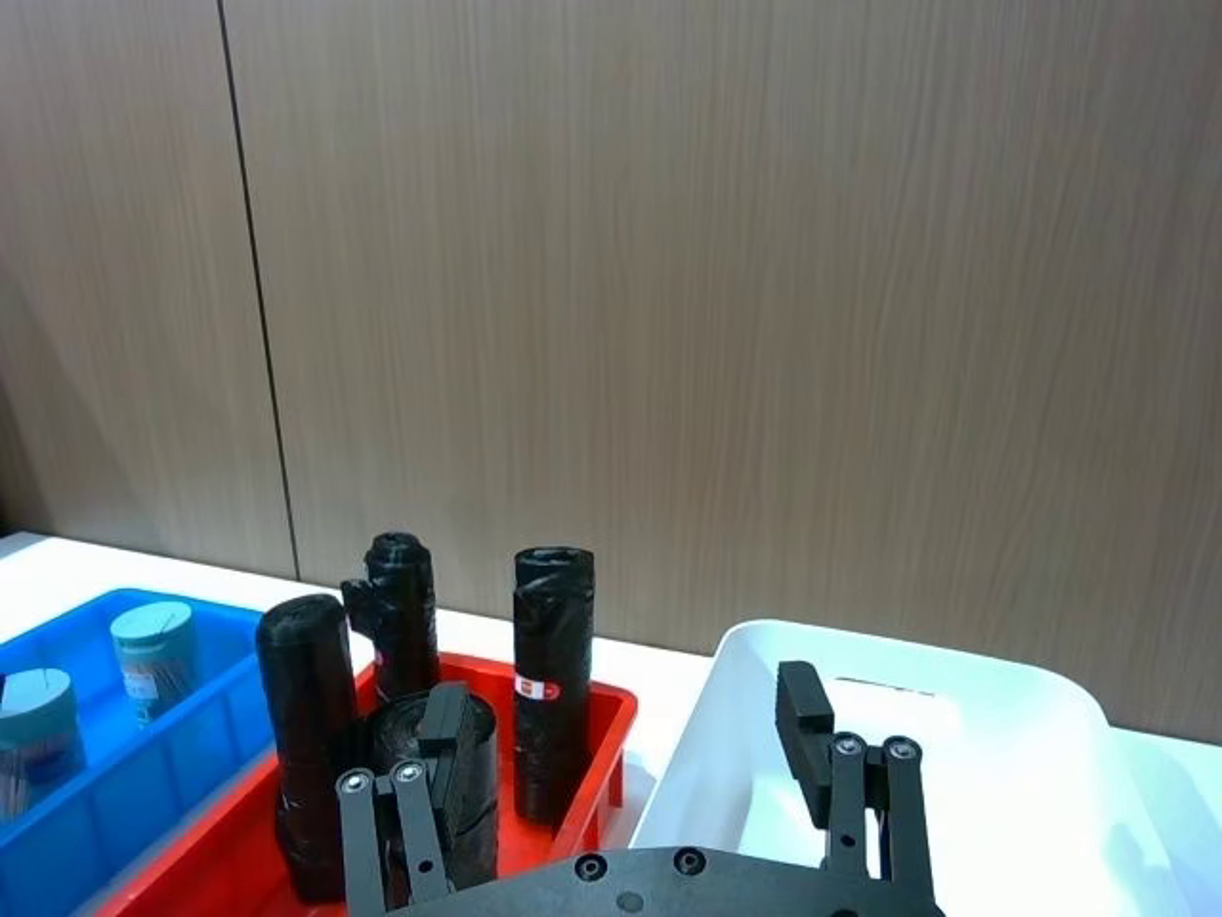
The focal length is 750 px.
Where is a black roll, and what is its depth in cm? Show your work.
Pixel: (554, 597)
Edges: (553, 549), (553, 826)
Size in pixels = 826 - 549 = 277 px
True size ≈ 16.3 cm
Distance from the camera = focal length * true size / size in pixels = 750 * 16.3 / 277 = 44.1 cm
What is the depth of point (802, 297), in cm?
52.2
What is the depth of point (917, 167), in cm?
47.6
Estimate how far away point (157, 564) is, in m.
0.771
